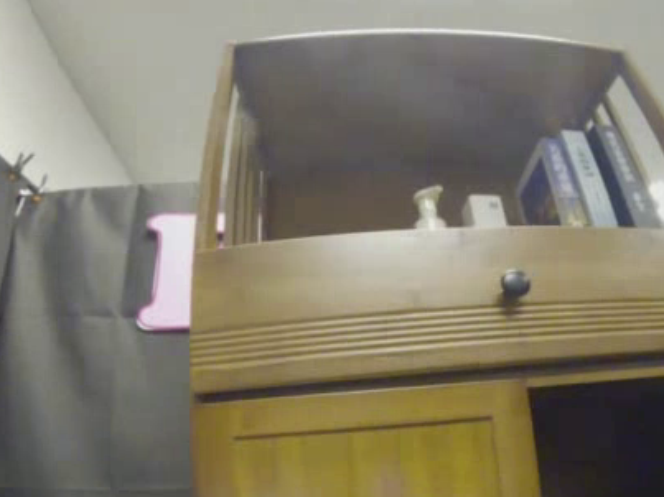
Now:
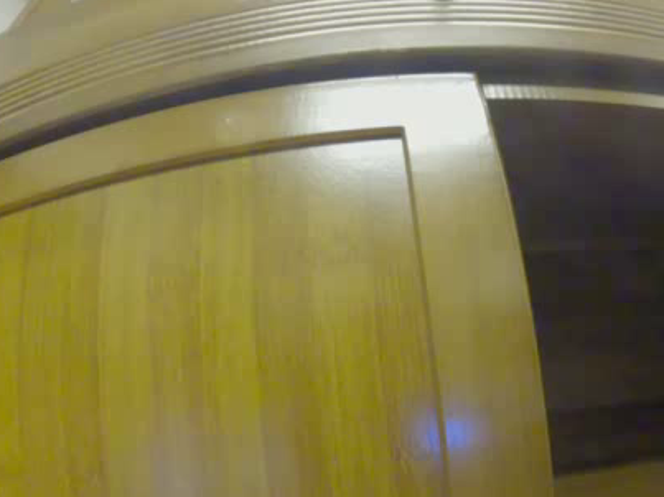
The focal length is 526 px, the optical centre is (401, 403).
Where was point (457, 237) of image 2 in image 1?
[514, 474]
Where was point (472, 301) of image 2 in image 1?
out of view
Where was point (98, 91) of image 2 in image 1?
[325, 364]
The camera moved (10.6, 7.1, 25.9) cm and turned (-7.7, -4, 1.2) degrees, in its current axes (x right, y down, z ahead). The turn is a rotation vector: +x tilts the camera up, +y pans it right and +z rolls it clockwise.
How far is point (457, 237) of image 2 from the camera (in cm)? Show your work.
In image 1: (514, 474)
Lens distortion: too large to triangulate
Depth by eye ≈ 18.0 cm
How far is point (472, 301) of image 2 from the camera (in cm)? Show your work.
In image 1: out of view, so can't triangulate
Depth by eye ≈ 18.0 cm
